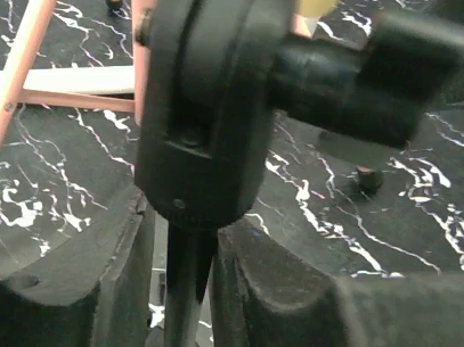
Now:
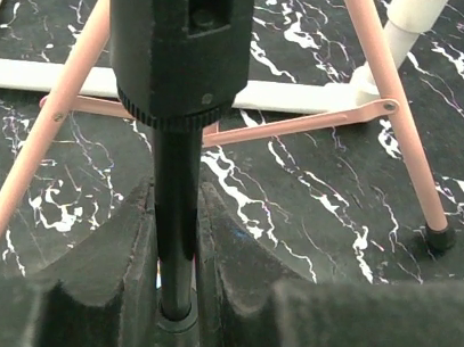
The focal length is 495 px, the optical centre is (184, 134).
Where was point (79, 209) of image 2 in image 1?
[38, 204]
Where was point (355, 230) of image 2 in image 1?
[296, 184]
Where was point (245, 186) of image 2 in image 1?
hidden
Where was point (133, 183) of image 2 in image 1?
[91, 174]
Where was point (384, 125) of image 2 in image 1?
hidden
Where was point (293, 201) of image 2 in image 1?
hidden
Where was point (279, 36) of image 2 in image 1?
hidden
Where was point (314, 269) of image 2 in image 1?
[264, 223]
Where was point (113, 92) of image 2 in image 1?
[55, 91]
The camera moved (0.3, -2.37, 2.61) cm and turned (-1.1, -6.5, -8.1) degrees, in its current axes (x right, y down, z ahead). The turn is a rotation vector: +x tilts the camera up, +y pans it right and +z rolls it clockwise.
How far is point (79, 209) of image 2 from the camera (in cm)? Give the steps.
In image 1: (38, 204)
Lens distortion: small
Without the rotation = (38, 204) rotated by (1.1, 6.5, 8.1) degrees = (90, 176)
Shift in y = 176 − 209 = -33 px
Pixels from centre = 176 − 134 = 42 px
Depth = (focal length × move down − pixels from centre × move ahead) ÷ shift = (495 × (-2.37) − 42 × 2.61) ÷ (-33) = (-1173.15 − 109.62) ÷ (-33) = -1282.77 ÷ (-33) = 38.9 cm
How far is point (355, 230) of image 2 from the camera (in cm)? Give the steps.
In image 1: (296, 184)
Lens distortion: small
Without the rotation = (296, 184) rotated by (1.1, 6.5, 8.1) degrees = (348, 196)
Shift in y = 196 − 230 = -34 px
Pixels from centre = 196 − 134 = 62 px
Depth = (focal length × move down − pixels from centre × move ahead) ÷ shift = (495 × (-2.37) − 62 × 2.61) ÷ (-34) = (-1173.15 − 161.82) ÷ (-34) = -1334.97 ÷ (-34) = 39.3 cm
